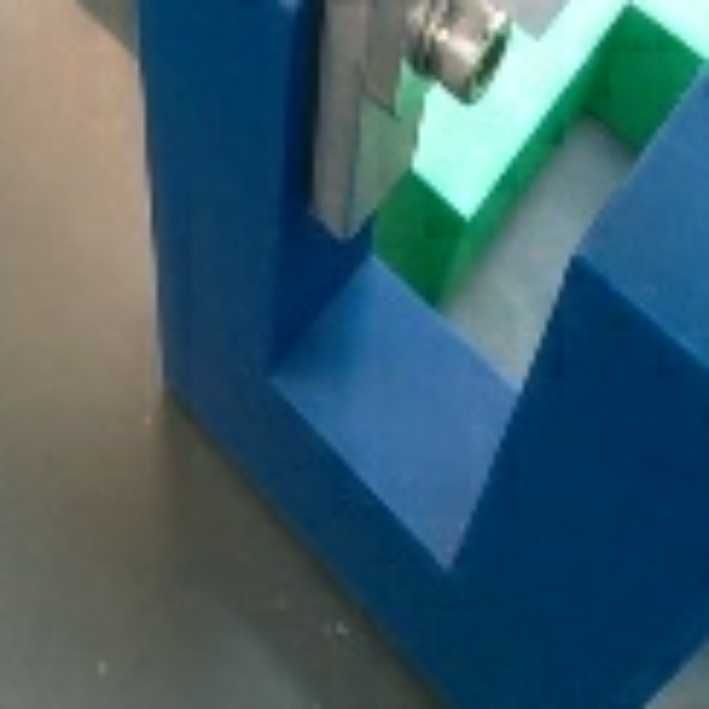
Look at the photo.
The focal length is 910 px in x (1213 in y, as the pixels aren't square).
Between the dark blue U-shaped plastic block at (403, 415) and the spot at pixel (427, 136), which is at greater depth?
The spot at pixel (427, 136).
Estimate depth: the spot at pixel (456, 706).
17.8 centimeters.
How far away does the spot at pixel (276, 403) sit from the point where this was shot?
16.7 centimeters.
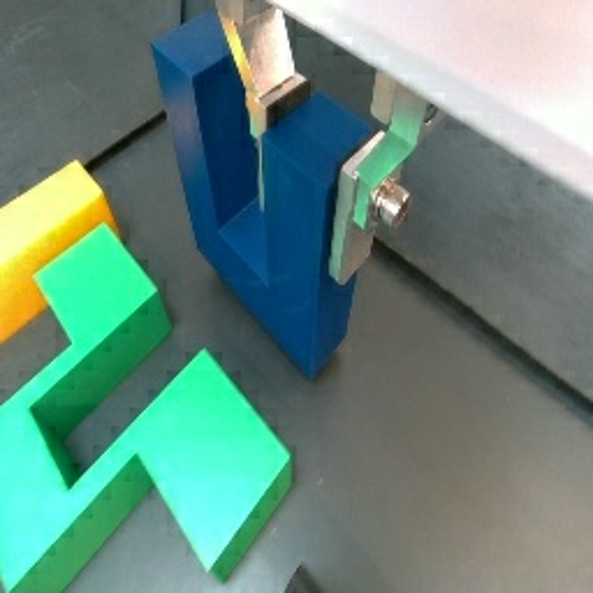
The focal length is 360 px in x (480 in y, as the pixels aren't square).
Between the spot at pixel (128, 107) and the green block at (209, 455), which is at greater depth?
The spot at pixel (128, 107).
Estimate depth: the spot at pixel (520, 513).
16.9 centimeters.
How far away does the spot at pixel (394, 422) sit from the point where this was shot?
19.1 centimeters.
